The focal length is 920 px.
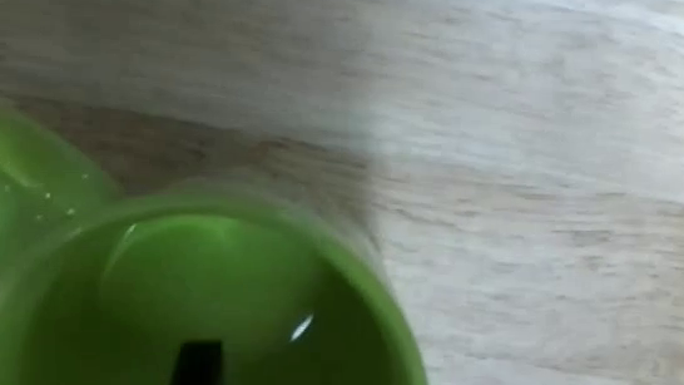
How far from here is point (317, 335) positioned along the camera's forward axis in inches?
9.63

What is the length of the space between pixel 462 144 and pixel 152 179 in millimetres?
85

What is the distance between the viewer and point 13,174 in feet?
0.565

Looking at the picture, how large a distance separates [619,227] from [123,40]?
14.3cm

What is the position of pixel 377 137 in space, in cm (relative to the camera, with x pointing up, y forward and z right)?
(1.5, 25.0, 0.9)

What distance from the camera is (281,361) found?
9.64 inches

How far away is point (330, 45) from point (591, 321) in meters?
0.105

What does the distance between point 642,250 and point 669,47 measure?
0.179 ft

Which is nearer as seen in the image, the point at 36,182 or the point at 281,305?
the point at 36,182

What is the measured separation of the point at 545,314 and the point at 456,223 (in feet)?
0.119

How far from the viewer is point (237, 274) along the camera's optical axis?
0.805 feet

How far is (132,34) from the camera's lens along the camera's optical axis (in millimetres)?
245

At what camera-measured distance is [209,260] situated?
0.802ft

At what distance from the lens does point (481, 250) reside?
25.5cm

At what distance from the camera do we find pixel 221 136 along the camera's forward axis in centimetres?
24.9

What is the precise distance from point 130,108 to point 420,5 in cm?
8.1

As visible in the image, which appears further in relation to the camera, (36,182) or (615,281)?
(615,281)

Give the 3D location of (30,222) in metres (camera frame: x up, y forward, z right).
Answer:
(-0.006, 0.170, -0.058)

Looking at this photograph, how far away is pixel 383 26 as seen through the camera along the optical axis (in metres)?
0.247

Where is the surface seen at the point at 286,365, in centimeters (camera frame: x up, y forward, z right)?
(-4.6, 24.3, -1.5)

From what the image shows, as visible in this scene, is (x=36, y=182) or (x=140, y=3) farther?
(x=140, y=3)
